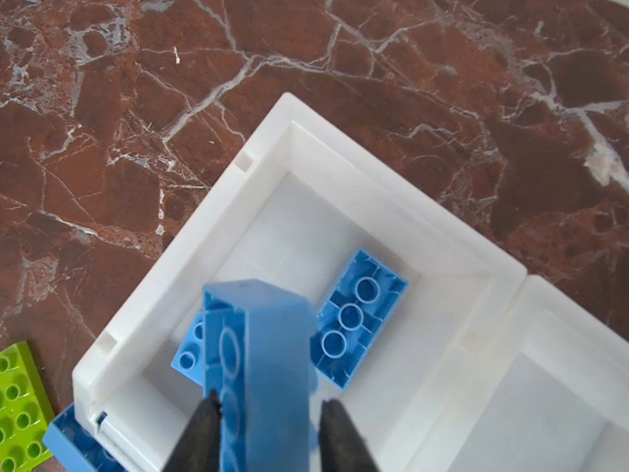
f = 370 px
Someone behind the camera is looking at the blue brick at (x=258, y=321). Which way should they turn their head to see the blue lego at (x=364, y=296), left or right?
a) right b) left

a

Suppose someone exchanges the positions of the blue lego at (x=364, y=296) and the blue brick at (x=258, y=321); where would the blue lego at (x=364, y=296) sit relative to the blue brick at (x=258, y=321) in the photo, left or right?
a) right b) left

b

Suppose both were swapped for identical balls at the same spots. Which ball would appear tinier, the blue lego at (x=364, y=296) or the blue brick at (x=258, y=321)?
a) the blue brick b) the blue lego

b

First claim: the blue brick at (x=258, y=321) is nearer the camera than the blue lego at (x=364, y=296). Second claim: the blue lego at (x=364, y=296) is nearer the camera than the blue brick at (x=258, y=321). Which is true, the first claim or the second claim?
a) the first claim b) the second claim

a

